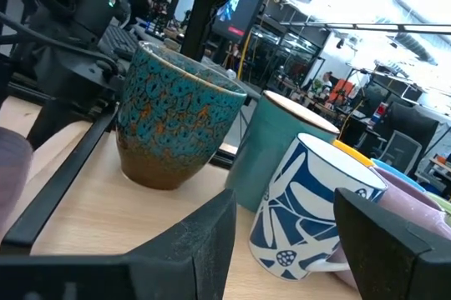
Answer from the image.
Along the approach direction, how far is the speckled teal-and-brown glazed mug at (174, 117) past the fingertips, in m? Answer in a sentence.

The approach depth from the fingertips to the speckled teal-and-brown glazed mug at (174, 117) is about 0.103 meters.

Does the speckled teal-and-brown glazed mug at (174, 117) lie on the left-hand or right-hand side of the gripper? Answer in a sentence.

Horizontally, the speckled teal-and-brown glazed mug at (174, 117) is offset from the gripper to the left.

